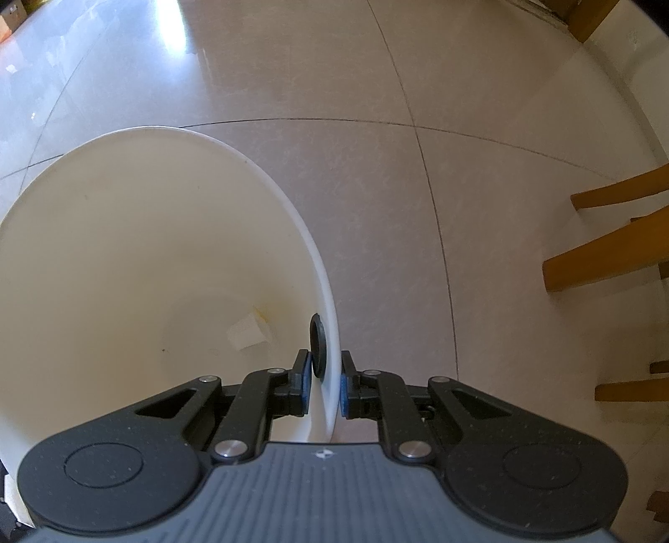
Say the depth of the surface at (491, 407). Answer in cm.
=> Depth: 7.0cm.
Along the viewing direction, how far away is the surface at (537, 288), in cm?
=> It's 43.7cm away.
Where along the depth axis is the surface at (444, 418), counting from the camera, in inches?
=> I'd estimate 2.8in.
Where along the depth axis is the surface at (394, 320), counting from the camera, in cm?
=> The depth is 38.6cm.
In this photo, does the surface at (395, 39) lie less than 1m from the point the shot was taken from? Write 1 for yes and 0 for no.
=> 1
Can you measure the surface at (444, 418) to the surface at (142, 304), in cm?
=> About 21.0cm.
